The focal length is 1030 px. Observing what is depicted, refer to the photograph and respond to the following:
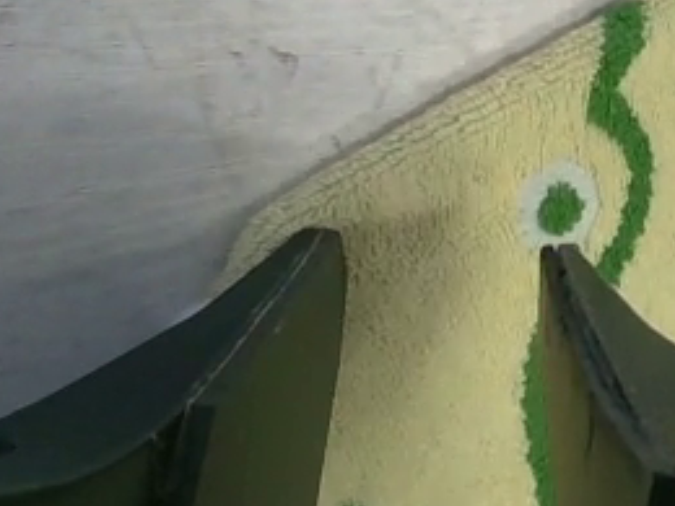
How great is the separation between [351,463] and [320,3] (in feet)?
0.24

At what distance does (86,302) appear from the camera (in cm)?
13.8

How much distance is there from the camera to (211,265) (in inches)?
5.81

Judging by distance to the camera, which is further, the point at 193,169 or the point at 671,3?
the point at 671,3

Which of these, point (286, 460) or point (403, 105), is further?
point (403, 105)

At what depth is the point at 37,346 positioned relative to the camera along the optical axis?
0.444 ft

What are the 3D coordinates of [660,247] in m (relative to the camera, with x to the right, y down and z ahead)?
(0.067, -0.001, 0.208)

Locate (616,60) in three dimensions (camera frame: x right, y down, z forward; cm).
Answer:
(5.3, -3.6, 18.6)

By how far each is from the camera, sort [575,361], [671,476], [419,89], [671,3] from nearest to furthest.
[671,476] < [575,361] < [419,89] < [671,3]

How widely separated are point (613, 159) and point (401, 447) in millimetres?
68

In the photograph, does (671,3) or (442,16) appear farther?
(671,3)

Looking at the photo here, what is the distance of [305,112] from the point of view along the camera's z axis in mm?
150

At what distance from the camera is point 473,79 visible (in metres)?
0.17

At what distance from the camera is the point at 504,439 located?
0.625 feet

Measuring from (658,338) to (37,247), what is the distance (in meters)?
0.08

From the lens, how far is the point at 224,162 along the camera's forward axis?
144mm

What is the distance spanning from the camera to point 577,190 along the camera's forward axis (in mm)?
187

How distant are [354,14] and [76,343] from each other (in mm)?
60

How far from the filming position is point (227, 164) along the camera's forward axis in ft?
0.47

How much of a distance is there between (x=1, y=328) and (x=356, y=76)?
6.0 cm

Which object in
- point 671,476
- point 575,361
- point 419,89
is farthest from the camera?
point 419,89

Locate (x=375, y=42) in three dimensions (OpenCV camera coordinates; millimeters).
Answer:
(6, -32, 154)

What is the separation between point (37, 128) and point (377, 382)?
6.9 centimetres
